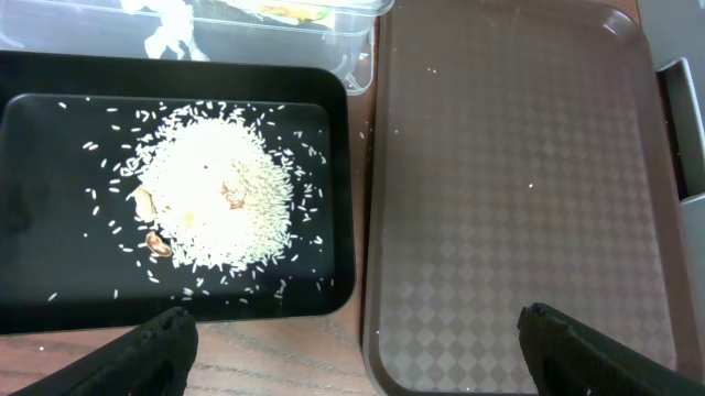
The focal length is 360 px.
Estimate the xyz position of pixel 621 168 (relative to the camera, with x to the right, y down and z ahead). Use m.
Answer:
(0.268, -0.030, 0.356)

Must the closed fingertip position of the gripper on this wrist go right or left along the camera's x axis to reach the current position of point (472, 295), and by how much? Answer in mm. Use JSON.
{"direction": "right", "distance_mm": 98}

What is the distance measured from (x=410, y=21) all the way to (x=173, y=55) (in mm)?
222

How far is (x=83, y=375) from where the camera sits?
2.37 inches

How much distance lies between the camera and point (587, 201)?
0.340 meters

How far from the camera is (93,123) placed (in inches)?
11.02

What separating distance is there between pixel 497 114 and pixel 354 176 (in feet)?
0.516

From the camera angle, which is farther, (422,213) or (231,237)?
(422,213)

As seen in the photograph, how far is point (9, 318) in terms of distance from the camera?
240 mm

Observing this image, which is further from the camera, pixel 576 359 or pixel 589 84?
pixel 589 84

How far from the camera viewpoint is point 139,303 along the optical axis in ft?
0.837

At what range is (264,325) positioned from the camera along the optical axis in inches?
10.54

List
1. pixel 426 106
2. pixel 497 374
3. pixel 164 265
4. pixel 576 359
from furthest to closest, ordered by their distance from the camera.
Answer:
pixel 426 106 > pixel 497 374 > pixel 164 265 > pixel 576 359

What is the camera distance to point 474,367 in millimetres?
283

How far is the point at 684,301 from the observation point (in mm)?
323

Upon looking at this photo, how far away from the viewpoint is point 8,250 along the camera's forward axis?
0.249m

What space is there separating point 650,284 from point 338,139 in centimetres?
31.7

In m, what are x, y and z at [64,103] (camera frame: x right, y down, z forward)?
(-0.231, -0.075, 0.280)

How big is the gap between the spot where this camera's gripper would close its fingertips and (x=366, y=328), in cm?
19.3

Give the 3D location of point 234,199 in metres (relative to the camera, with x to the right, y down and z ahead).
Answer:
(-0.096, 0.001, 0.282)

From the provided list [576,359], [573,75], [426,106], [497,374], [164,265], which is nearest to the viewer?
[576,359]

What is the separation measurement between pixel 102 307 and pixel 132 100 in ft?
0.532

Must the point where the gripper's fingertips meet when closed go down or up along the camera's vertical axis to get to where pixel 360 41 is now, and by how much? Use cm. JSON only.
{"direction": "up", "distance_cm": 15.4}

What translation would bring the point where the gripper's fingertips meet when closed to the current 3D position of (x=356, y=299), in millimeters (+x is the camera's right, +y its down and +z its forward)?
(2, 46, 188)

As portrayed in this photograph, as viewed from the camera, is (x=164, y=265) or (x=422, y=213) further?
(x=422, y=213)

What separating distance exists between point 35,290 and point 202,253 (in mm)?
111

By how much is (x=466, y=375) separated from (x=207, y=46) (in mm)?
324
